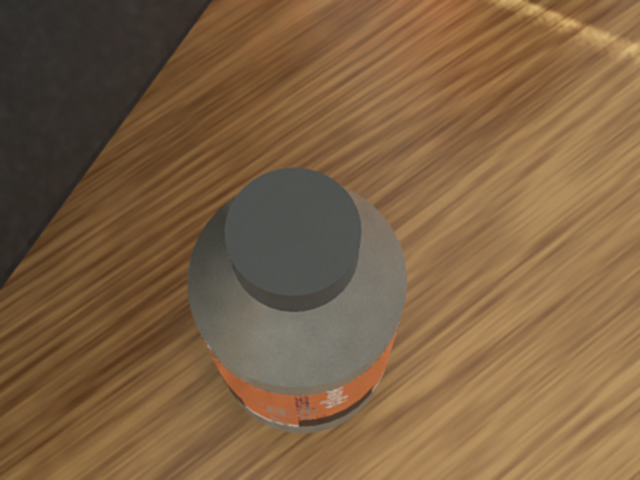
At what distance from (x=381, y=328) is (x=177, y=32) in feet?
0.531

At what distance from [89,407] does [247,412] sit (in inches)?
2.05

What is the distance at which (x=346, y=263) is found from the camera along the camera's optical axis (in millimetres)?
198

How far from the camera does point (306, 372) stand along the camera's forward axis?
0.727ft

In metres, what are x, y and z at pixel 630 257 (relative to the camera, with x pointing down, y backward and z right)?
(0.006, -0.319, 0.108)

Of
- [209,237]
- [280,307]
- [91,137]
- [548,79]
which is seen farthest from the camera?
[548,79]

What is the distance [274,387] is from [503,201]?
135 millimetres

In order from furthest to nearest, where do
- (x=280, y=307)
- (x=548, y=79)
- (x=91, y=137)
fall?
(x=548, y=79) > (x=91, y=137) > (x=280, y=307)

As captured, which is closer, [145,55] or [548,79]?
[145,55]

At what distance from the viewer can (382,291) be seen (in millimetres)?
223

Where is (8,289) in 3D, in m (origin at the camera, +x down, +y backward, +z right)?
(0.017, -0.316, -0.107)

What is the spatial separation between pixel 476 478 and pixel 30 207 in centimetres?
16.8

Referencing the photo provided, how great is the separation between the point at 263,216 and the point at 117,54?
0.380 feet

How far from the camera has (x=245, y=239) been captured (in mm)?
200

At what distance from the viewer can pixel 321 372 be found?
222mm

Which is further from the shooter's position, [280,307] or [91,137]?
[91,137]

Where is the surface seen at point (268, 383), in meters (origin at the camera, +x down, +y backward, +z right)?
(0.035, -0.225, -0.013)

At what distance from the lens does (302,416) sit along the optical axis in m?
0.266

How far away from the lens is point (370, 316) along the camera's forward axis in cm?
22.1

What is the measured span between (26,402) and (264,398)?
0.326 ft

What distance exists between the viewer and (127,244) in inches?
12.65

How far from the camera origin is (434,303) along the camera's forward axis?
12.36 inches

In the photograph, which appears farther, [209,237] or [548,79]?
[548,79]
